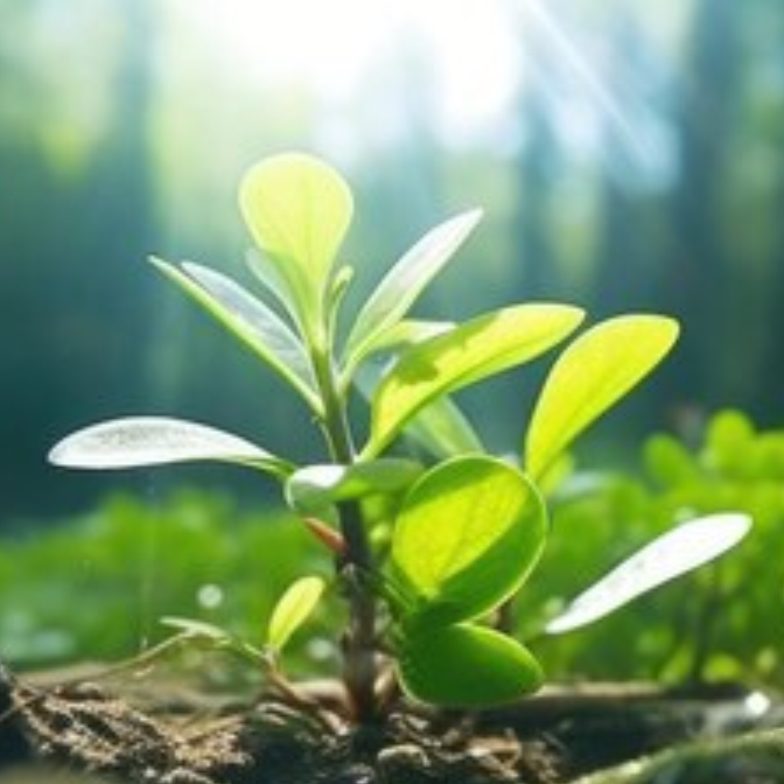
Please tell me the depth of the plant stem at (351, 561) as seen from the camera.
20.7 cm.
Give the depth of the green leaf at (159, 446) relative to the camera.
19.6 cm.
Can you tell how far the spot at (428, 586) is from the camera?
19.5 cm.
I'm wondering how far the spot at (428, 586) is from the green leaf at (159, 446).
3.6 cm.
What is the distance between the camera and the spot at (302, 183)?
19.7 cm.
Please determine how far apart the plant stem at (351, 561) and the spot at (302, 183) are.
4.6 cm.
